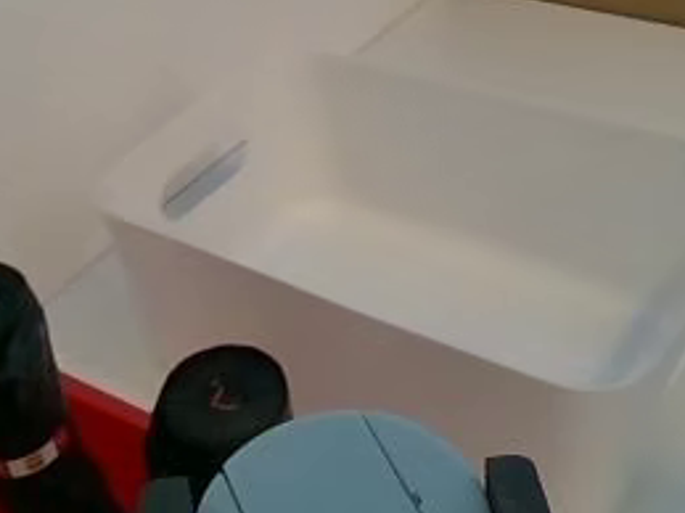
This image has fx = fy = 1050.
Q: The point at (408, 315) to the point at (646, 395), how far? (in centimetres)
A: It's about 20.5 centimeters.
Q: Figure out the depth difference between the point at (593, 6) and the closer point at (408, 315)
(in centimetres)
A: by 29.1 centimeters
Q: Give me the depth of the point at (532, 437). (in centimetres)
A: That's 43.8 centimeters.
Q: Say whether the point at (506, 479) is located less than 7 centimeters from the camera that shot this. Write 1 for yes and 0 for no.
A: 0
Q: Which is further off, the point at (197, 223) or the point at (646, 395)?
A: I'd go with the point at (197, 223).
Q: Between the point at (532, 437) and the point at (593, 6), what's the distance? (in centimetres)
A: Approximately 57.5 centimeters.
